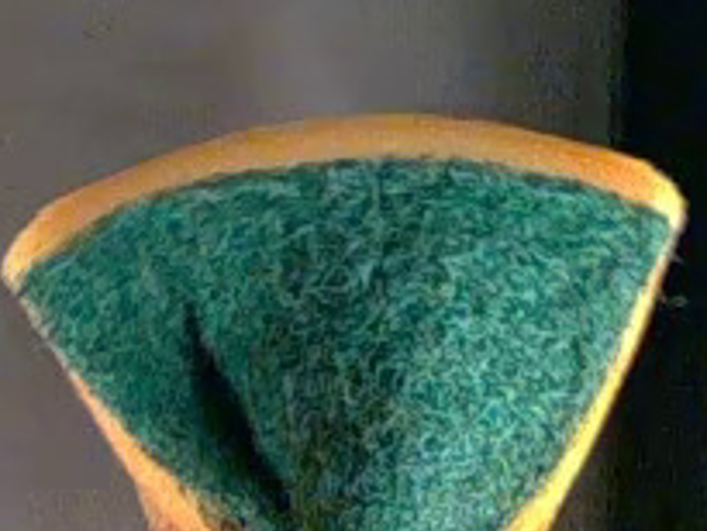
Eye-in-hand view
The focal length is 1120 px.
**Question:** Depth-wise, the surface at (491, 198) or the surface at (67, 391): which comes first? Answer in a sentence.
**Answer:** That would be the surface at (491, 198).

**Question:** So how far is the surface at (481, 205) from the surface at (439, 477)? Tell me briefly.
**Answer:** 22 millimetres

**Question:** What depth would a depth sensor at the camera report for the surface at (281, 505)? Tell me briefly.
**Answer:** 92 millimetres from the camera.

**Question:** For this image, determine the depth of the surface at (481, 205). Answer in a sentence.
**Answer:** It's roughly 92 millimetres from the lens.

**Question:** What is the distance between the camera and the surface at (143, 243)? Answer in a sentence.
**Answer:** I'd say 96 millimetres.

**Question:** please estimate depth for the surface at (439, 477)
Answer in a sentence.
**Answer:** That's 89 millimetres.

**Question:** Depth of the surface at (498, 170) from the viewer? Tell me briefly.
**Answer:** Somewhere near 92 millimetres.

